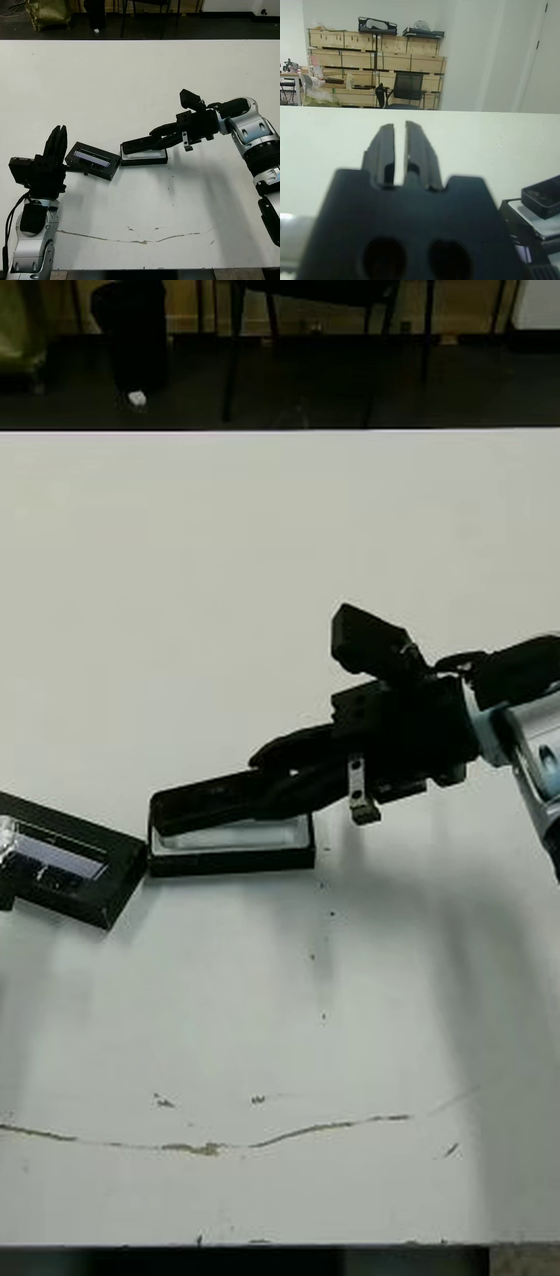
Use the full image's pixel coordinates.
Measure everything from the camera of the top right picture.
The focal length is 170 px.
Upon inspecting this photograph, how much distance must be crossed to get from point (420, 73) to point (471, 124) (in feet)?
7.285

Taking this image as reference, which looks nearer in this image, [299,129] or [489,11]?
[299,129]

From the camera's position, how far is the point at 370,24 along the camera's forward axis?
223.8 cm

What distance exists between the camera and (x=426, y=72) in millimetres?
2572

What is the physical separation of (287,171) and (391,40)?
264.2 centimetres

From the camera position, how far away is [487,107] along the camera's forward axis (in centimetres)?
261.7

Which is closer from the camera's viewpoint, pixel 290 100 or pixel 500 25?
pixel 500 25

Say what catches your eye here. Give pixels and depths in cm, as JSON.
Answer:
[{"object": "black office chair", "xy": [406, 90], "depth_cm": 241.3}]

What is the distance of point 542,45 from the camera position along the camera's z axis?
89.21 inches

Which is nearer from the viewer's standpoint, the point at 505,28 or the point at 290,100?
the point at 505,28

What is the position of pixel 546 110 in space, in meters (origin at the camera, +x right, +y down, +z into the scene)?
(1.529, -0.367, 2.295)

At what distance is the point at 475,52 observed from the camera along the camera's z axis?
7.758ft

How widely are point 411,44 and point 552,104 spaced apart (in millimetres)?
1956

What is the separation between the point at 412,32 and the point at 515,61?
1420 millimetres

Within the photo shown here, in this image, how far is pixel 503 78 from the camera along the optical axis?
247.5 centimetres

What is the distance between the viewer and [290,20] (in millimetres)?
2519

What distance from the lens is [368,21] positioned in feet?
7.287

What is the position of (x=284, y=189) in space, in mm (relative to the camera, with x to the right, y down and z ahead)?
(-164, 61, 189)
